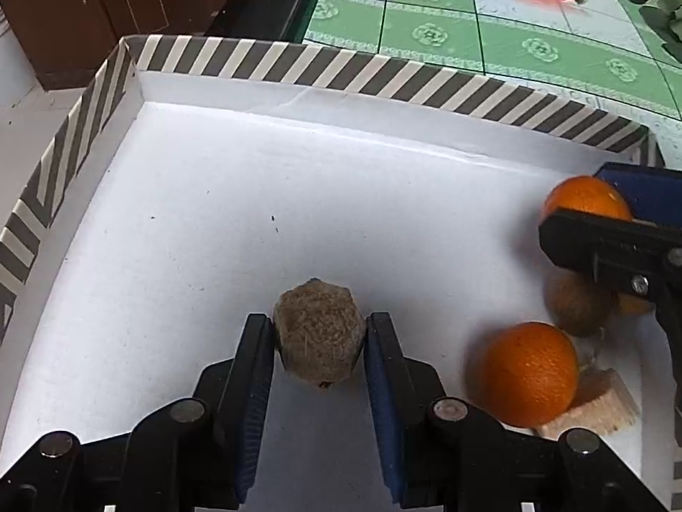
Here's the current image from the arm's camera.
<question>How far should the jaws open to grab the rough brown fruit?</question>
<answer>2.3 centimeters</answer>
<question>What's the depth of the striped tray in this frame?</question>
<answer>16.3 centimeters</answer>
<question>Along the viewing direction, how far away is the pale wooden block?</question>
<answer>10.3 centimeters</answer>
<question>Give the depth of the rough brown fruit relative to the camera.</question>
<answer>10.6 centimeters</answer>
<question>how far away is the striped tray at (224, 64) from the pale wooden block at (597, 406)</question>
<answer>17.6 centimeters</answer>
